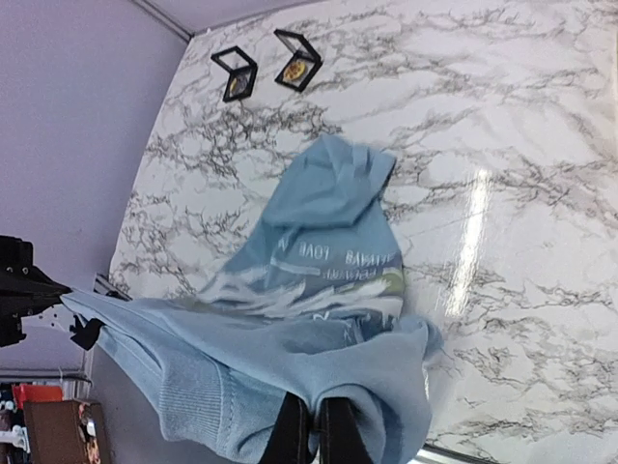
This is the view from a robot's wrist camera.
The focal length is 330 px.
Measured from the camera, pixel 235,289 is 48.3cm away.
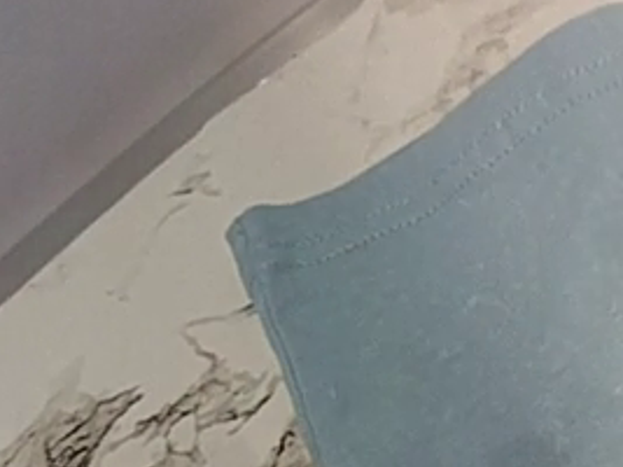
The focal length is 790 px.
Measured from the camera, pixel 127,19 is 24.1cm away.
